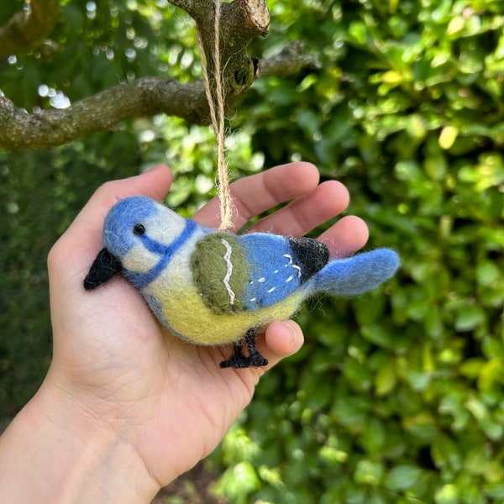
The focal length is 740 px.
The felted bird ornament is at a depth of 12.5 in.
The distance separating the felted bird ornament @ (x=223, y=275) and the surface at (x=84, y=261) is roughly 3.1 in.
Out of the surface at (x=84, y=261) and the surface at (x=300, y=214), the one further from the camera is the surface at (x=300, y=214).
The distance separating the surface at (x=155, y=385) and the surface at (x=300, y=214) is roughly 5.2 in.
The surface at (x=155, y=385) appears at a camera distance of 14.9 in.
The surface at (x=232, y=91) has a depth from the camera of 13.4 in.
